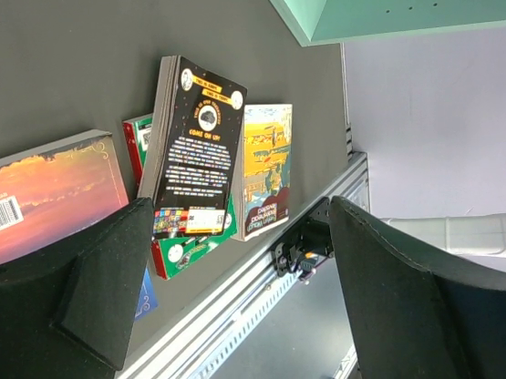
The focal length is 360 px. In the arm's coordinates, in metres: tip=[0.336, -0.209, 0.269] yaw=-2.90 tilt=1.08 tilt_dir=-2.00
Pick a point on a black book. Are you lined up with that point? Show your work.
Black book: pixel (196, 156)
Where the gripper would land if lowered straight down: (41, 166)
Gap right in the image ≈ 0.165 m
Gap up in the image ≈ -0.004 m
Image right, in the arm's axes = (cos(yaw), sin(yaw)) = (cos(-2.90), sin(-2.90)) = (-0.971, -0.239)
Image up, in the arm's axes = (-sin(yaw), cos(yaw)) = (0.239, -0.971)
Move = gap right × image right + gap up × image up = 0.165 × (-0.971, -0.239) + (-0.004) × (0.239, -0.971) = (-0.161, -0.036) m
Goal = tip + move = (0.336, -0.209) + (-0.161, -0.036) = (0.175, -0.245) m
Length of the move = √((-0.161)² + (-0.036)²) = 0.165 m
Lined up (within 0.02 m)? 0.165 ≥ 0.02, so no
